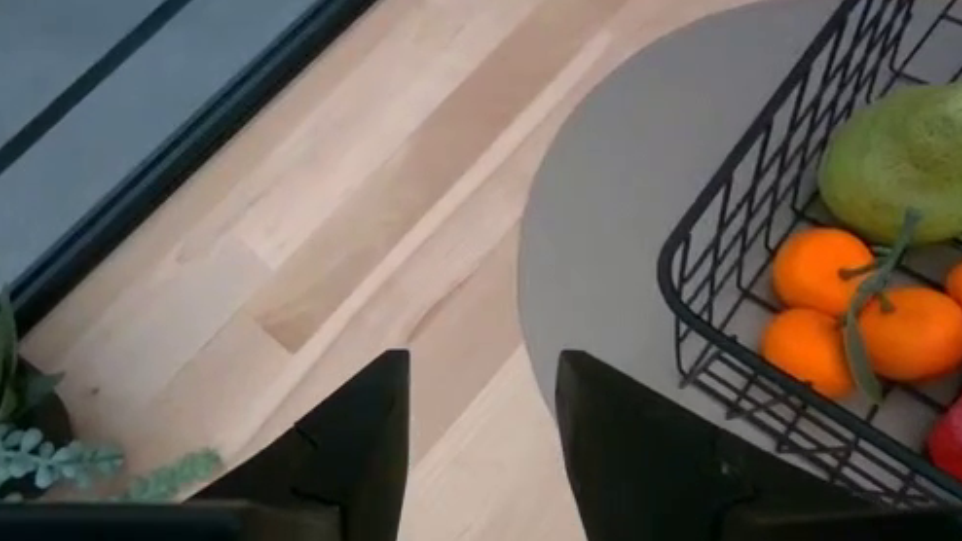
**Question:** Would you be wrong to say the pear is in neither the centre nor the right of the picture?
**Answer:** yes

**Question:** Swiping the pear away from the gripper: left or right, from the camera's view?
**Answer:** right

